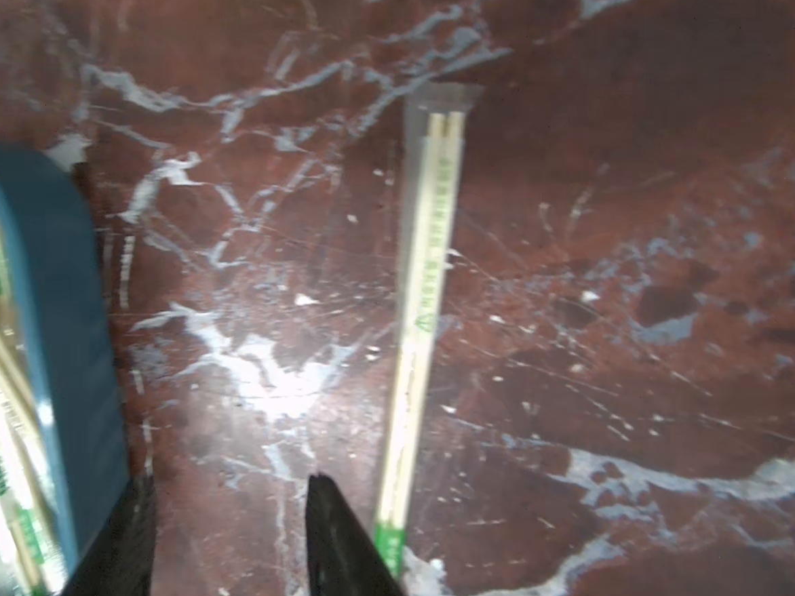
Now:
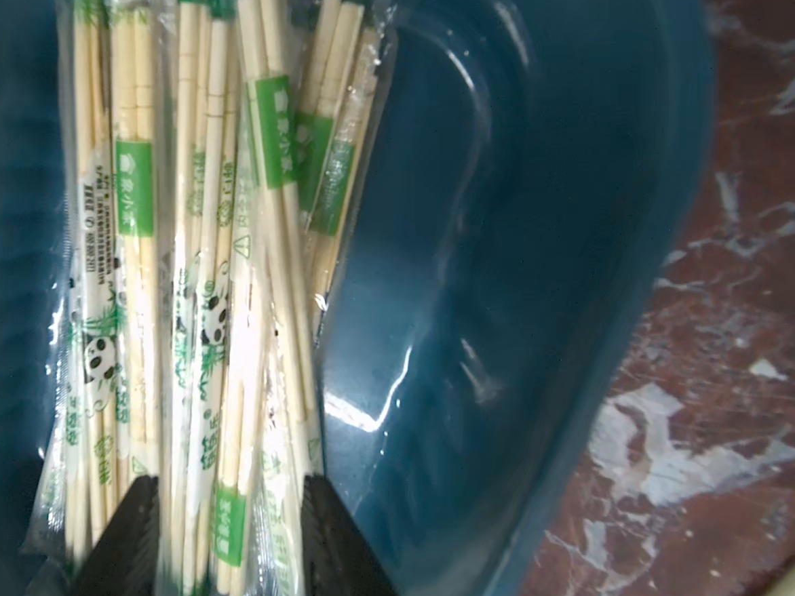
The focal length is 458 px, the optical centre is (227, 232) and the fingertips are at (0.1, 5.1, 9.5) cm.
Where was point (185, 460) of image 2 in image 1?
out of view
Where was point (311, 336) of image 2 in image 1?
[29, 375]
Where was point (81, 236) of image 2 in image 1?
out of view
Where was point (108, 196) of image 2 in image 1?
out of view
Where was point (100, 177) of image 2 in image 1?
out of view
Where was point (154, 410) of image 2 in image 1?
out of view
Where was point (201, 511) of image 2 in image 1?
[14, 530]
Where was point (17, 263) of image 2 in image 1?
out of view
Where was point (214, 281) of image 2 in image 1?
out of view
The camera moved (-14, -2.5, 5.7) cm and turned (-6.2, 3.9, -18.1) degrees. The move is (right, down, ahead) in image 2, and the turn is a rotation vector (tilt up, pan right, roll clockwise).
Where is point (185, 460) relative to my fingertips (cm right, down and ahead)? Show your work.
In image 1: out of view, so can't triangulate
Estimated depth ≈ 15.9 cm
Right of the camera ≈ -1.5 cm
Down from the camera ≈ 7.4 cm
From the fingertips = (right, down, depth) - fingertips = (-1.5, 7.4, 15.9) - (0.1, 5.1, 9.5) = (-1.6, 2.3, 6.4) cm
Between the fingers? no
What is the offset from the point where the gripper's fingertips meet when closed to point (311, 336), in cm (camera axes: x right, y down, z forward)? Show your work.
In image 1: (29, 375)
Lens distortion: small
Without the rotation = (29, 375) rotated by (6.2, -3.9, 18.1) degrees = (-32, 253)
Disparity in x = -32 - 311 = -343 px
Pixels from centre = -32 - 227 = -259 px
Depth = (focal length * move right - pixels from centre * move ahead) / disparity = (458 * (-14) - (-259) * 5.7) / (-343) = (-6412 - (-1476.3)) / (-343) = -4935.7 / (-343) = 14.4 cm
Right of the camera ≈ 2.7 cm
Down from the camera ≈ 3.1 cm
From the fingertips = (right, down, depth) - fingertips = (2.7, 3.1, 14.4) - (0.1, 5.1, 9.5) = (2.6, -2.0, 4.9) cm
Between the fingers? no
